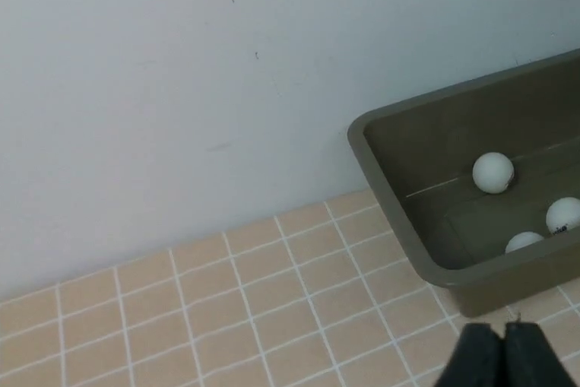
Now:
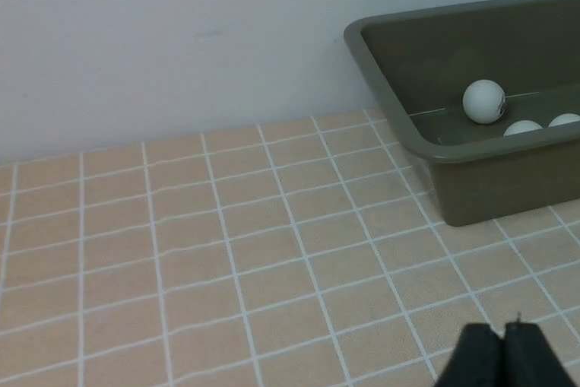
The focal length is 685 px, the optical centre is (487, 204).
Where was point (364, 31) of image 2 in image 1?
[366, 129]
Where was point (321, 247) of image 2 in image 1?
[350, 353]
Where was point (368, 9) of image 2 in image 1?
[369, 101]
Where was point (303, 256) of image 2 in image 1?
[334, 365]
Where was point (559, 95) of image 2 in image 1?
[562, 151]
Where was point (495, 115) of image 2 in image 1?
[504, 187]
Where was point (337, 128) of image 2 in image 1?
[350, 213]
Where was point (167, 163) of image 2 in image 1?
[197, 270]
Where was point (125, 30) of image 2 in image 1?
[143, 156]
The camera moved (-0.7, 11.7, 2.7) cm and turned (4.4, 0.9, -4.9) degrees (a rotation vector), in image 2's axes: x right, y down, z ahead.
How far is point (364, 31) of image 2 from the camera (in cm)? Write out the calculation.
Match in image 1: (366, 129)
Lens distortion: small
With the camera's turn undone = (366, 129) rotated by (-4.4, -0.9, 4.9) degrees = (360, 171)
Shift in y = 171 - 31 = 140 px
Pixels from centre = 171 - 204 = -33 px
Depth = (focal length · move down - pixels from centre · move ahead) / shift = (685 · 11.7 - (-33) · 2.7) / 140 = (8014.5 - (-89.1)) / 140 = 8103.6 / 140 = 57.9 cm
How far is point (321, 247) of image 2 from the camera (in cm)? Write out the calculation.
Match in image 1: (350, 353)
Lens distortion: small
With the camera's turn undone = (350, 353) rotated by (-4.4, -0.9, 4.9) degrees = (321, 397)
Shift in y = 397 - 247 = 150 px
Pixels from centre = 397 - 204 = 193 px
Depth = (focal length · move down - pixels from centre · move ahead) / shift = (685 · 11.7 - 193 · 2.7) / 150 = (8014.5 - 521.1) / 150 = 7493.4 / 150 = 50.0 cm
